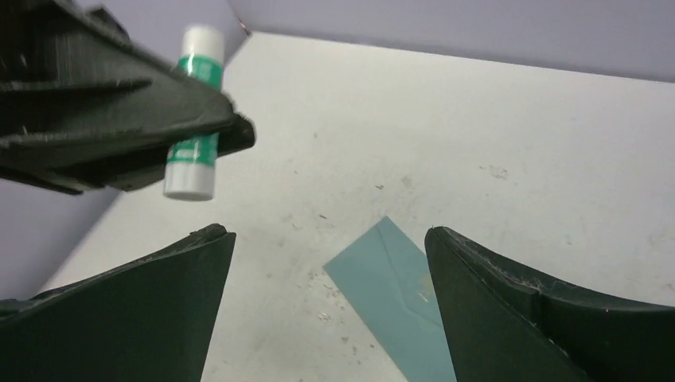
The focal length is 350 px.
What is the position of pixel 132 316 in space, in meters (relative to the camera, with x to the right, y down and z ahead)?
(-0.045, 0.028, 0.077)

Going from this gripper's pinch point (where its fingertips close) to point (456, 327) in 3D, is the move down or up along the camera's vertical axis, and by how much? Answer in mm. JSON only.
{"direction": "down", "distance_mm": 28}

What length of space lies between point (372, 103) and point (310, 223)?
23.4 centimetres

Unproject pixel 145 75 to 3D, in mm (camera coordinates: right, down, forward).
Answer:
(-74, -45, 134)

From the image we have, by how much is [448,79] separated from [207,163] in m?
0.522

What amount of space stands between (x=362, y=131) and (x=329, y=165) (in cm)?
7.8

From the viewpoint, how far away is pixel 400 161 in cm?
51.2

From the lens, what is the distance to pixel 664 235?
1.226 ft

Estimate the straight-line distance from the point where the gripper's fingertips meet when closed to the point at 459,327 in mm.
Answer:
63

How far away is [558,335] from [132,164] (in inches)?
6.71

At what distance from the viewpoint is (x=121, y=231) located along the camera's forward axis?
587 millimetres

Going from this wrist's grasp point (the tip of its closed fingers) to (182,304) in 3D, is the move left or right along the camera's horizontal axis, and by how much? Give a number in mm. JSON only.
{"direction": "left", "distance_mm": 42}

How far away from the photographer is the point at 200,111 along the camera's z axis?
0.431ft

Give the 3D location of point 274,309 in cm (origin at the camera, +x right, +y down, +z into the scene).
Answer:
(-7.9, 15.4, 44.7)

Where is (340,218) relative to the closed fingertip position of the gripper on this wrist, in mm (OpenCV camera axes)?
(11, 21, 340)

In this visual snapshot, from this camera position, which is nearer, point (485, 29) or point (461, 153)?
point (461, 153)

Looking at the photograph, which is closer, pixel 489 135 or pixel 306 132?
pixel 489 135

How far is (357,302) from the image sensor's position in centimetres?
42.4

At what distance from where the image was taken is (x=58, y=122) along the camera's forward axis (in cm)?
12.9

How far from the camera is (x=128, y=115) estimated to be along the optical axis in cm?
13.0

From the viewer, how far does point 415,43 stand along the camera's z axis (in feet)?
2.031

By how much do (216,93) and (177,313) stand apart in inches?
3.18

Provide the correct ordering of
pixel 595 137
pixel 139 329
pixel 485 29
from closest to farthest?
pixel 139 329 → pixel 595 137 → pixel 485 29

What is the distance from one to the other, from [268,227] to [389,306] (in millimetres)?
210

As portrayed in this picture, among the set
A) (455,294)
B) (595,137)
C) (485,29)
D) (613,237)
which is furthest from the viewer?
(485,29)

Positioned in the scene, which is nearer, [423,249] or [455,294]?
[455,294]

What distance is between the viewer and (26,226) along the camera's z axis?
554 mm
